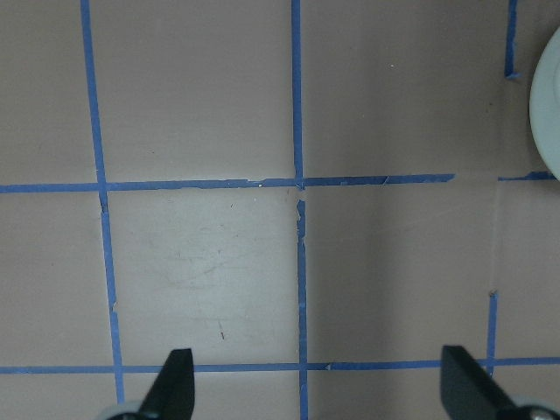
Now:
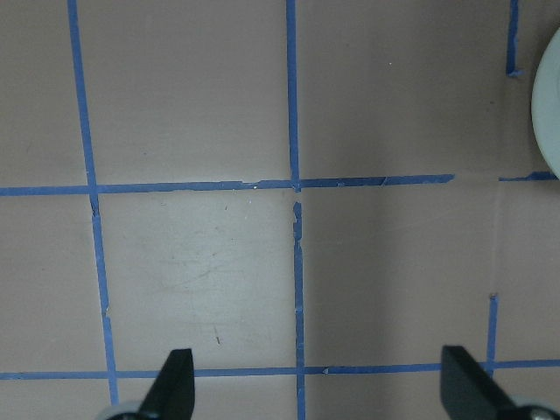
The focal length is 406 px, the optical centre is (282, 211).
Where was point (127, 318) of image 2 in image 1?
[133, 313]
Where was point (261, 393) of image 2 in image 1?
[264, 388]
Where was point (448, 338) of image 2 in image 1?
[448, 335]
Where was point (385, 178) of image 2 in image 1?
[387, 178]
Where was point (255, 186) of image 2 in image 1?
[260, 185]
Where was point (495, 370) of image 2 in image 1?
[495, 367]
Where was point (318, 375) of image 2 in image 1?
[320, 371]
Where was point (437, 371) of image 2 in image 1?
[438, 369]
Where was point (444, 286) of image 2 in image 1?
[445, 284]
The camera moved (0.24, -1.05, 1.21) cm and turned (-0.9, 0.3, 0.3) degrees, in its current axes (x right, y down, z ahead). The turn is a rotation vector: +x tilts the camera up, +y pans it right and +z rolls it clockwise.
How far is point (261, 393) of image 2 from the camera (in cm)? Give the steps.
Match in image 1: (264, 388)
Lens distortion: small
Corrected for the turn = (264, 388) rotated by (0.9, -0.3, -0.3) degrees = (263, 381)
Shift in y = 381 - 393 = -12 px
Pixels from centre = 381 - 211 = 170 px
Depth = (focal length * move down - pixels from centre * move ahead) / shift = (406 * (-1.05) - 170 * 1.21) / (-12) = (-426.3 - 205.7) / (-12) = -632 / (-12) = 52.7 cm
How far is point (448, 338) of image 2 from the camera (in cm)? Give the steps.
Match in image 1: (448, 335)
Lens distortion: small
Corrected for the turn = (448, 335) rotated by (0.9, -0.3, -0.3) degrees = (445, 327)
Shift in y = 327 - 338 = -11 px
Pixels from centre = 327 - 211 = 116 px
Depth = (focal length * move down - pixels from centre * move ahead) / shift = (406 * (-1.05) - 116 * 1.21) / (-11) = (-426.3 - 140.36) / (-11) = -566.66 / (-11) = 51.5 cm
